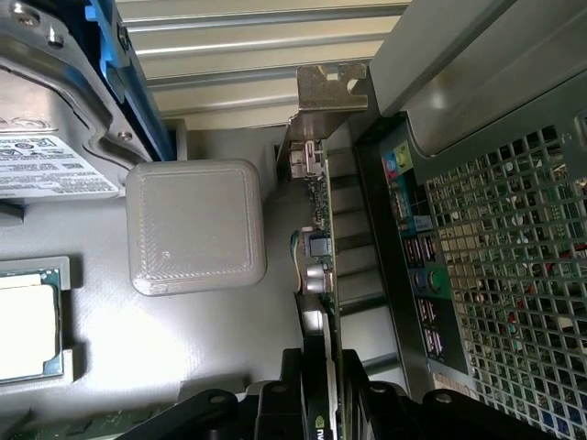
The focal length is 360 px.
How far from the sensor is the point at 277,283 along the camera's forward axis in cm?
21.5

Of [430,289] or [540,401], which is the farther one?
[430,289]

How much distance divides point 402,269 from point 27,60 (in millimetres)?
196

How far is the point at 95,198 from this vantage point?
0.195 meters

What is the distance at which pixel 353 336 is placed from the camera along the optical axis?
0.223 m

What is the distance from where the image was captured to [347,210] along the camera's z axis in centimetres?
23.1

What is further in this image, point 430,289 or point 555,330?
point 430,289

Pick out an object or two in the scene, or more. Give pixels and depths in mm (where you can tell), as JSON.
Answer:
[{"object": "gpu", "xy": [323, 228]}, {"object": "drive", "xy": [46, 156], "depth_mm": 124}, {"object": "grey square block", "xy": [194, 226]}, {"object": "loose CPU", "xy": [28, 321], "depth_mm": 177}]

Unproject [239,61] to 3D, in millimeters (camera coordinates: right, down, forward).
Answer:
(-35, -107, 237)

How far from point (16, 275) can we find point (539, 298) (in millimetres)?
235

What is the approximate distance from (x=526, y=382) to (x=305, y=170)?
0.396 ft

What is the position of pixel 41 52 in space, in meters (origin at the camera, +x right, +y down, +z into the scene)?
(-0.055, -0.038, 0.078)

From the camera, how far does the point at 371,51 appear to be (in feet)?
0.838

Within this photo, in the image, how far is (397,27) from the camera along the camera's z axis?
0.512 feet

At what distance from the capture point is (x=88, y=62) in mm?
85

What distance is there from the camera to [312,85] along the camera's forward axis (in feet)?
0.317

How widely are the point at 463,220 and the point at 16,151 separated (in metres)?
0.174

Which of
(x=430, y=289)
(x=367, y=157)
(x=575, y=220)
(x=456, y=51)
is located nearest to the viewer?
(x=575, y=220)
